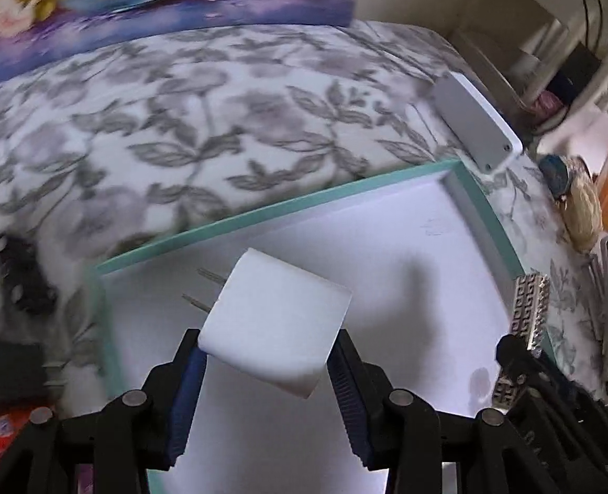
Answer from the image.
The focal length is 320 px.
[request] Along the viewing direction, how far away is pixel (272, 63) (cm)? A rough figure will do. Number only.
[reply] 30
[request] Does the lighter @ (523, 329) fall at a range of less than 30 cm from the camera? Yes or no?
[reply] yes
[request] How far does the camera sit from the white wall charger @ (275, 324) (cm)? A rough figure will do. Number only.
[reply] 10
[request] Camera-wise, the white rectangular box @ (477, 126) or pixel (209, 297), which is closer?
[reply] pixel (209, 297)
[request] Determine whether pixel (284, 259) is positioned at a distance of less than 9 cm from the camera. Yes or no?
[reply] no
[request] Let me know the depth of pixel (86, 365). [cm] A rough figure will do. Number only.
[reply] 16
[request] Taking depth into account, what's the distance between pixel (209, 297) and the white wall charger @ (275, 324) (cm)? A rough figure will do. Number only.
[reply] 11
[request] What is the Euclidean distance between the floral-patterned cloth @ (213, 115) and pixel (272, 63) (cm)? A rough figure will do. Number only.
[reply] 10
